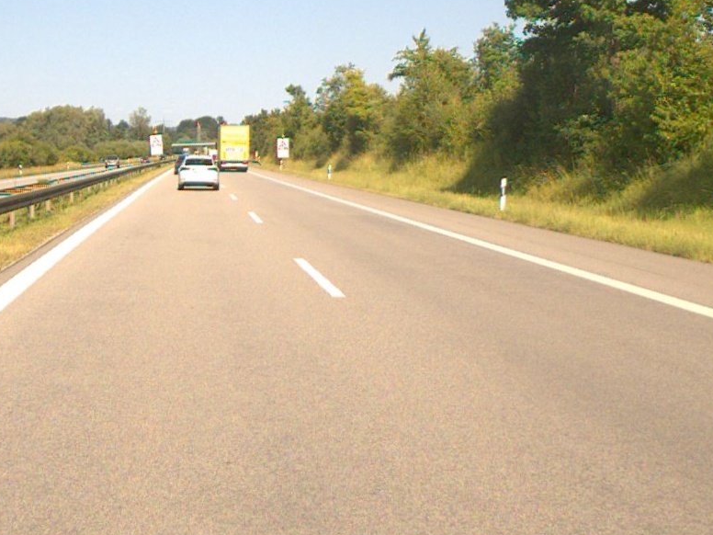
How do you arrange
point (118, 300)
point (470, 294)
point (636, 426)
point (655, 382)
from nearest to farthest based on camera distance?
point (636, 426) < point (655, 382) < point (118, 300) < point (470, 294)

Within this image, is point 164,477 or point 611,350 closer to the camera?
point 164,477

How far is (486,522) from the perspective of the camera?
6.31m

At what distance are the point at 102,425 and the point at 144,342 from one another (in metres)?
3.66

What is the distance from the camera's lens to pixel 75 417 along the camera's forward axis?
27.8 ft

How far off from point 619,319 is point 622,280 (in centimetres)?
446

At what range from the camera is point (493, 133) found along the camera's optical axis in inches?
2426

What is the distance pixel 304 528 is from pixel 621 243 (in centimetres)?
2095

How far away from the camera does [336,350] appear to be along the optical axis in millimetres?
11863

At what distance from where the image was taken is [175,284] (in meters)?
17.2

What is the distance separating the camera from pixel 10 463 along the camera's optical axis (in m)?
7.23

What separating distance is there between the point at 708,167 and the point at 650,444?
28869mm

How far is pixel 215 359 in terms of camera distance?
1102cm

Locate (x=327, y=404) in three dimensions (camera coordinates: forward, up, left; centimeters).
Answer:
(925, -80, 19)

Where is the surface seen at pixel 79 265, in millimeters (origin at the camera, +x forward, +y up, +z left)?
(19577, 26, 3687)

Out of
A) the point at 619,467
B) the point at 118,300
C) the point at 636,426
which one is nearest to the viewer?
the point at 619,467

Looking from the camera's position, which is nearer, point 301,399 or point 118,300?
point 301,399

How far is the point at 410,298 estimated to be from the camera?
628 inches

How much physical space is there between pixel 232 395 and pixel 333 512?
10.3 ft

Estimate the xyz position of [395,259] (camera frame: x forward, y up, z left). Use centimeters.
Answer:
(2191, 11, -56)

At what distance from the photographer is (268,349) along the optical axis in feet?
38.3

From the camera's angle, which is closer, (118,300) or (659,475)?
(659,475)

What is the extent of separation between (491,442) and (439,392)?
1696mm
